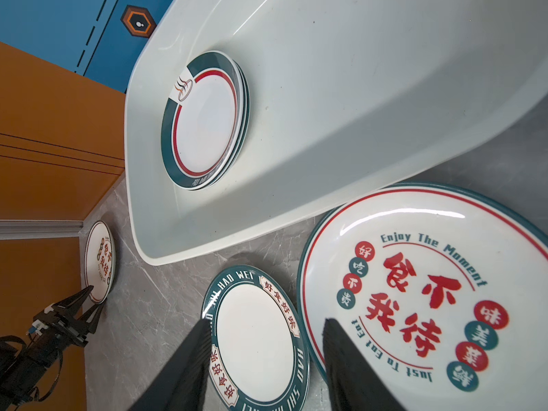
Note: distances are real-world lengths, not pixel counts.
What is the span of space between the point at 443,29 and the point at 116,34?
0.429 m

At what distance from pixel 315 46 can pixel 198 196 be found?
10.59 inches

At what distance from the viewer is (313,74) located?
0.897 ft

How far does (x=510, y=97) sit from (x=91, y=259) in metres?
0.886

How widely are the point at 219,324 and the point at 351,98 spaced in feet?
1.093

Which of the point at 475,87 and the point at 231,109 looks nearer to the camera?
the point at 475,87

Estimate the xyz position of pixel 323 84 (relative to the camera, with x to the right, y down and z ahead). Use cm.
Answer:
(5.6, -13.2, 26.5)

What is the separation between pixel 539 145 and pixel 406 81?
0.107m

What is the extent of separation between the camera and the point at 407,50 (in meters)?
0.217

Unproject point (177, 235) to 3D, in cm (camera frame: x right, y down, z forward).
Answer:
(-15.9, 4.6, 37.6)

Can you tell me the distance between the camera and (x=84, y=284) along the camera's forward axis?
71.2 centimetres

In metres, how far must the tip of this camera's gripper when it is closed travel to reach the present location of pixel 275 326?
0.214

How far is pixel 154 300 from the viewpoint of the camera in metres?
0.462

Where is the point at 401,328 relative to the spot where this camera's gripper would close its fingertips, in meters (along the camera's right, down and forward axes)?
(0.115, 0.053, 0.114)

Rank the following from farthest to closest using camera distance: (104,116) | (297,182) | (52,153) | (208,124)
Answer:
1. (52,153)
2. (104,116)
3. (208,124)
4. (297,182)

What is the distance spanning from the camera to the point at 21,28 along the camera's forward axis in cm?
29.9

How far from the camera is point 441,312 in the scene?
0.194 m

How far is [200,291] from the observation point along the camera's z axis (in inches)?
15.07

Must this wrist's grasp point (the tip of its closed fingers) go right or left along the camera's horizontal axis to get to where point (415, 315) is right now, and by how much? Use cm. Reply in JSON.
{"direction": "right", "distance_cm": 12.5}

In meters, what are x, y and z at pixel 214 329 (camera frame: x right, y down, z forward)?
(-0.090, 0.173, 0.347)

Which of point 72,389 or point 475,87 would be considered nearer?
point 475,87

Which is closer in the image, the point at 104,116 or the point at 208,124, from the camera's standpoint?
the point at 208,124

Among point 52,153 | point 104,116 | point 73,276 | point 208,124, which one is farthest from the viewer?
point 73,276

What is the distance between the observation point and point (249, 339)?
31.3 centimetres

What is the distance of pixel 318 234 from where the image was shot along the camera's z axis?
9.65 inches

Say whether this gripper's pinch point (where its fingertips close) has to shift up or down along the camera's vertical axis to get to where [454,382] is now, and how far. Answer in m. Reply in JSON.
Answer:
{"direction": "down", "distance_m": 0.079}

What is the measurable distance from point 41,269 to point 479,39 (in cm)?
106.5
